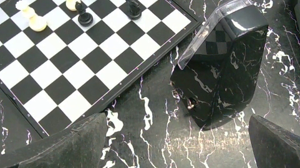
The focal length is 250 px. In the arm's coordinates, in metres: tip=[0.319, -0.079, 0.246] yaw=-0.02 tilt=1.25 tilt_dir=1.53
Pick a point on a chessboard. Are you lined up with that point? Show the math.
Chessboard: at (66, 33)
Spot straight below the gripper: (169, 159)
Offset right in the image ≈ -0.173 m
Offset up in the image ≈ 0.195 m
Image right, in the arm's axes = (cos(yaw), sin(yaw)) = (cos(-0.02), sin(-0.02)) = (1.000, -0.020)
Image up, in the arm's axes = (-sin(yaw), cos(yaw)) = (0.020, 1.000)
Move = offset right × image right + offset up × image up = -0.173 × (1.000, -0.020) + 0.195 × (0.020, 1.000) = (-0.169, 0.198) m
New position = tip + move = (0.319, -0.079) + (-0.169, 0.198) = (0.150, 0.119) m
Length of the move = √((-0.169)² + 0.198²) = 0.260 m
Lined up (within 0.02 m)? 0.260 ≥ 0.02, so no
